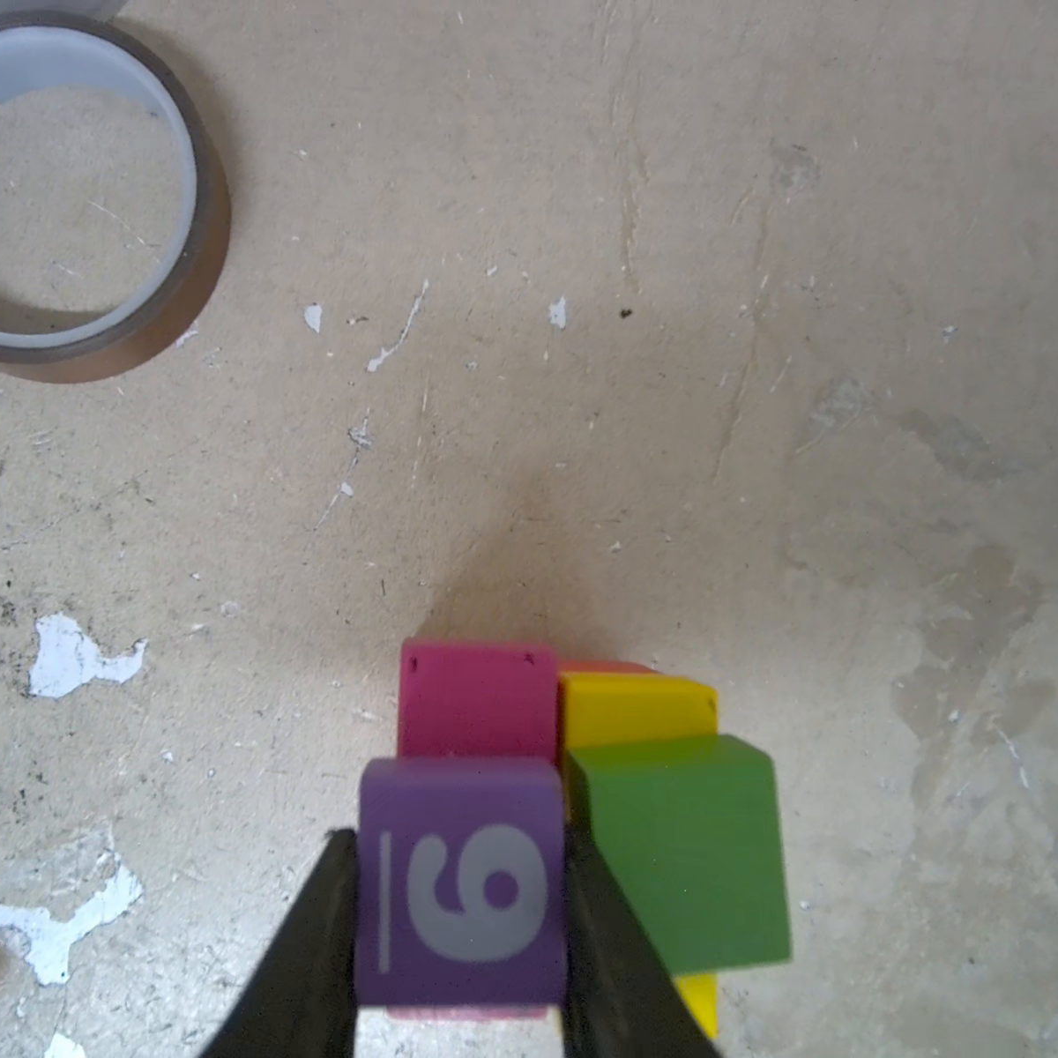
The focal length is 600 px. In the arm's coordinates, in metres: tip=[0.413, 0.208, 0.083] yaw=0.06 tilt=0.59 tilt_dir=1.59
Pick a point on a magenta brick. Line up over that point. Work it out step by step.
Magenta brick: at (480, 692)
Where the gripper would land: (445, 866)
Gap right in the picture ≈ 0.006 m
Gap up in the picture ≈ 0.024 m
Picture right, in the arm's axes = (cos(yaw), sin(yaw)) = (cos(0.06), sin(0.06)) = (0.998, 0.060)
Picture up, in the arm's axes = (-sin(yaw), cos(yaw)) = (-0.060, 0.998)
Move = gap right × picture right + gap up × picture up = 0.006 × (0.998, 0.060) + 0.024 × (-0.060, 0.998) = (0.005, 0.024) m
Target = tip + move = (0.413, 0.208) + (0.005, 0.024) = (0.418, 0.232) m
Distance to move = √(0.005² + 0.024²) = 0.025 m
Lined up already (within 0.02 m)? 0.025 ≥ 0.02, so no
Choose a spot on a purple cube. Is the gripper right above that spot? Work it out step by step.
Purple cube: at (462, 824)
Where the gripper would land: (445, 866)
Gap right in the picture ≈ 0.002 m
Gap up in the picture ≈ 0.008 m
Picture right, in the arm's axes = (cos(yaw), sin(yaw)) = (cos(0.06), sin(0.06)) = (0.998, 0.060)
Picture up, in the arm's axes = (-sin(yaw), cos(yaw)) = (-0.060, 0.998)
Move = gap right × picture right + gap up × picture up = 0.002 × (0.998, 0.060) + 0.008 × (-0.060, 0.998) = (0.002, 0.008) m
Target = tip + move = (0.413, 0.208) + (0.002, 0.008) = (0.415, 0.216) m
Distance to move = √(0.002² + 0.008²) = 0.008 m
Lined up (within 0.02 m)? 0.008 < 0.02, so yes
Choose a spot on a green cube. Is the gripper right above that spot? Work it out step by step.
Green cube: at (674, 802)
Where the gripper would land: (445, 866)
Gap right in the picture ≈ 0.037 m
Gap up in the picture ≈ 0.009 m
Picture right, in the arm's axes = (cos(yaw), sin(yaw)) = (cos(0.06), sin(0.06)) = (0.998, 0.060)
Picture up, in the arm's axes = (-sin(yaw), cos(yaw)) = (-0.060, 0.998)
Move = gap right × picture right + gap up × picture up = 0.037 × (0.998, 0.060) + 0.009 × (-0.060, 0.998) = (0.036, 0.011) m
Target = tip + move = (0.413, 0.208) + (0.036, 0.011) = (0.449, 0.219) m
Distance to move = √(0.036² + 0.011²) = 0.038 m
Lined up (within 0.02 m)? 0.038 ≥ 0.02, so no
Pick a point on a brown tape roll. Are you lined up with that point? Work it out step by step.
Brown tape roll: at (9, 56)
Where the gripper would land: (445, 866)
Gap right in the picture ≈ -0.118 m
Gap up in the picture ≈ 0.178 m
Picture right, in the arm's axes = (cos(yaw), sin(yaw)) = (cos(0.06), sin(0.06)) = (0.998, 0.060)
Picture up, in the arm's axes = (-sin(yaw), cos(yaw)) = (-0.060, 0.998)
Move = gap right × picture right + gap up × picture up = -0.118 × (0.998, 0.060) + 0.178 × (-0.060, 0.998) = (-0.128, 0.171) m
Target = tip + move = (0.413, 0.208) + (-0.128, 0.171) = (0.285, 0.379) m
Distance to move = √((-0.128)² + 0.171²) = 0.214 m
Lined up (within 0.02 m)? 0.214 ≥ 0.02, so no
